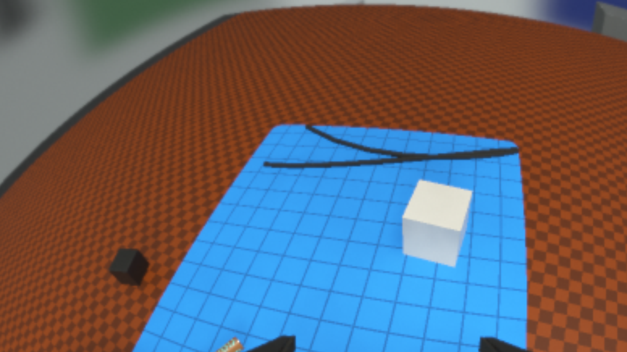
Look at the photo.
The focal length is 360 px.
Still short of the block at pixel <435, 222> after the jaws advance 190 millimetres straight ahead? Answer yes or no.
No

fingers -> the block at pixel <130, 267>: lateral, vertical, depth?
Left by 206 millimetres / up by 11 millimetres / forward by 112 millimetres

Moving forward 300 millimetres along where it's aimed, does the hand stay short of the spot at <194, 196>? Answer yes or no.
No

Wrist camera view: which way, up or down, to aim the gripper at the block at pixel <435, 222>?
Up

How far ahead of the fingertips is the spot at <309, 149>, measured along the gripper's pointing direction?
229 millimetres

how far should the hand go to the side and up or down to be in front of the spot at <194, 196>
Left by 184 millimetres / up by 71 millimetres

